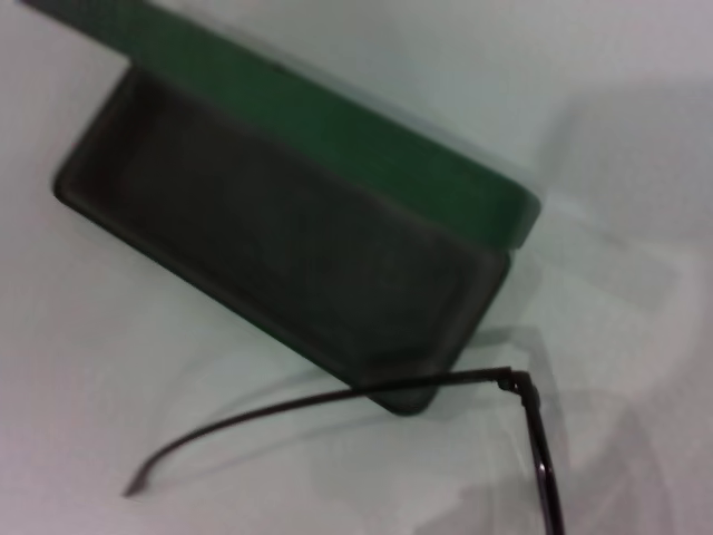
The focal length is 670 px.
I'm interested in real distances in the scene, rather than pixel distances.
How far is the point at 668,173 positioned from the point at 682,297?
0.044 metres

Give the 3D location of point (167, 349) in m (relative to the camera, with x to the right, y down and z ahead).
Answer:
(-0.076, 0.031, 0.263)

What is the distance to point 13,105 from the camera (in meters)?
0.305

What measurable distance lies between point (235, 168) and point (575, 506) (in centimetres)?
17.5

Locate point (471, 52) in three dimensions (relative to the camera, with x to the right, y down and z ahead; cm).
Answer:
(4.2, -8.5, 26.6)

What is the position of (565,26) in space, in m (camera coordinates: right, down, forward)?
(0.077, -0.093, 0.262)

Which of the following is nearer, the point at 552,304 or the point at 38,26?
the point at 552,304

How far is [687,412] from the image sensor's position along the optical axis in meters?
0.223

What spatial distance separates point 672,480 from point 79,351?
222 millimetres

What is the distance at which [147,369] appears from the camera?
0.263 meters

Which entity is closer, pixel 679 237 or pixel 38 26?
pixel 679 237

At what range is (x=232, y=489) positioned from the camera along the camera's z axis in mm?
247

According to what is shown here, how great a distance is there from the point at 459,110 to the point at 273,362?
11.9 centimetres

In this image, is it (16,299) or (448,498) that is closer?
(448,498)

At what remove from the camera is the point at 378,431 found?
0.241m

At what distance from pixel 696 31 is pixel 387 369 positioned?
167 millimetres

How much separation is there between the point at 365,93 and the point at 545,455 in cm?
15.1

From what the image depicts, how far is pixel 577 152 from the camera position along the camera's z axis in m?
0.247

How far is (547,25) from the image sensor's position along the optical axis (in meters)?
0.263

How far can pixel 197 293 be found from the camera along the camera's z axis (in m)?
0.264

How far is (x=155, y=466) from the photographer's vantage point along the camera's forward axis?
25.4 centimetres
